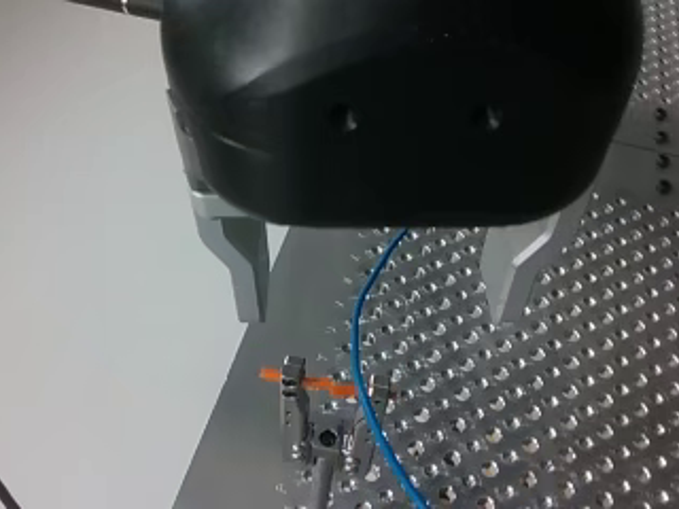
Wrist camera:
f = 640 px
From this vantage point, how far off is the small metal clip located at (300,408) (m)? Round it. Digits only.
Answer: 0.20
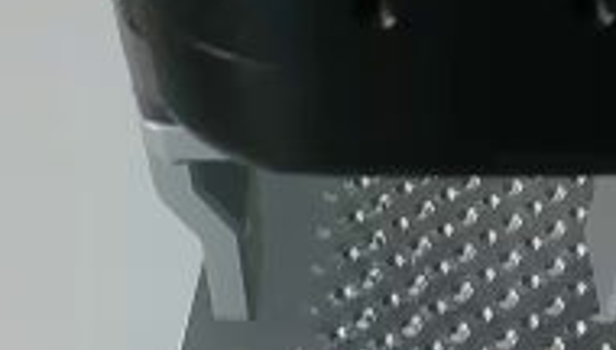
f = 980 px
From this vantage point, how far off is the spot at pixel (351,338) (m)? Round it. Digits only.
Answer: 0.40
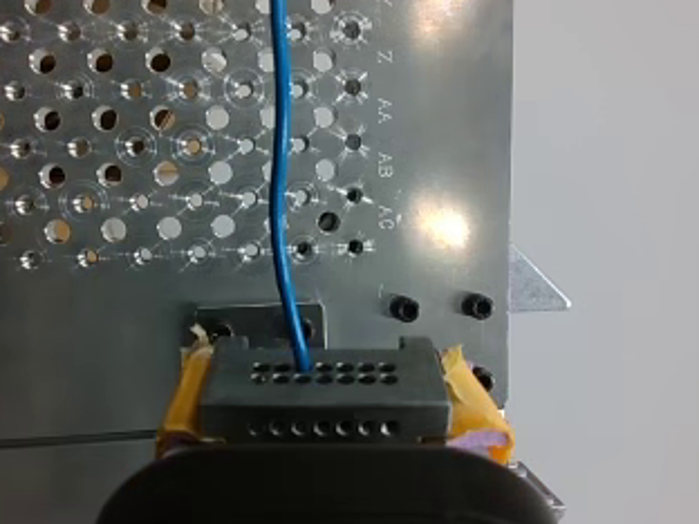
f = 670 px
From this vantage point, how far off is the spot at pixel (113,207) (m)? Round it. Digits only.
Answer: 0.24
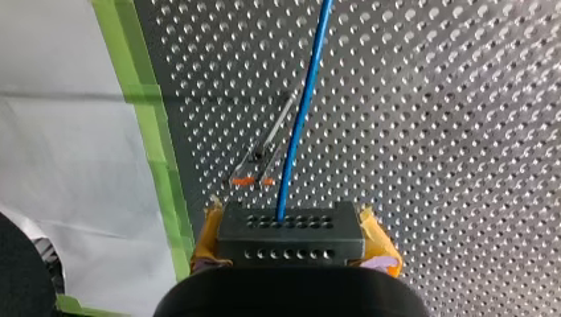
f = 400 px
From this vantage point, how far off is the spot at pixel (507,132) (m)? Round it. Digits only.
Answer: 0.40
